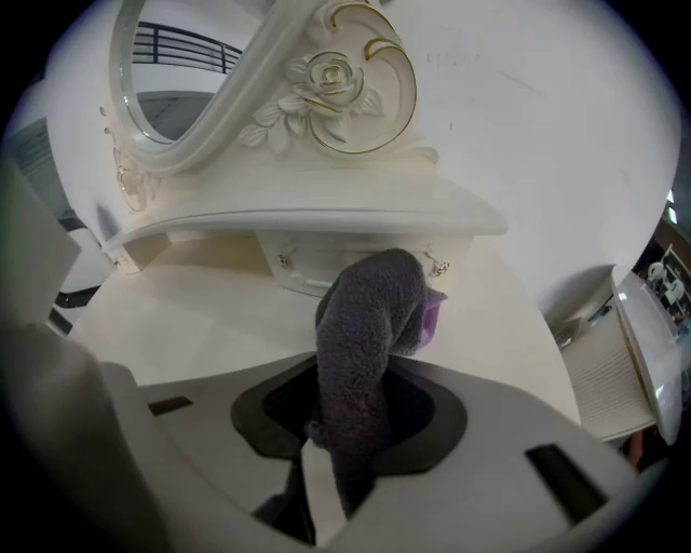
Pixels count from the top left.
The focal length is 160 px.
the camera and pixel (x=230, y=308) more than 6 centimetres apart?
[a] No
[b] Yes
-> [b] Yes
Could you estimate how far the grey cloth located at (x=367, y=347) is from the camera?
[a] 7.0 centimetres
[b] 20.2 centimetres
[c] 4.2 centimetres
[d] 11.9 centimetres
-> [a] 7.0 centimetres
Nearer to camera: the closed drawer located at (x=307, y=266), or pixel (x=424, y=175)?
[a] pixel (x=424, y=175)
[b] the closed drawer located at (x=307, y=266)
-> [b] the closed drawer located at (x=307, y=266)
Say whether pixel (x=484, y=187) is located less than 8 centimetres from the camera that shot this.
[a] No
[b] Yes
-> [a] No
Depth reading at pixel (x=377, y=274)?
[a] 5.5 centimetres
[b] 9.3 centimetres
-> [b] 9.3 centimetres
